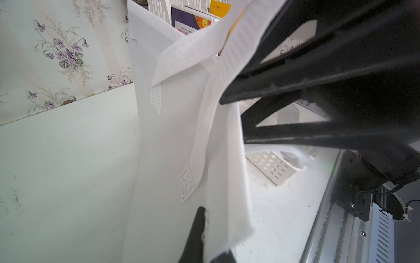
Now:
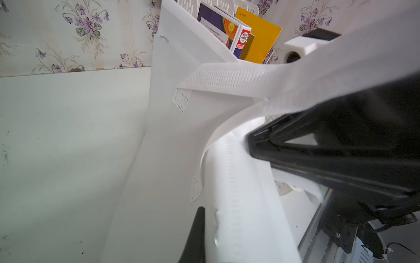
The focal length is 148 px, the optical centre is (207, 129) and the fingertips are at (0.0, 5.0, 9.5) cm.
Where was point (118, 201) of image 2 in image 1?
[128, 219]
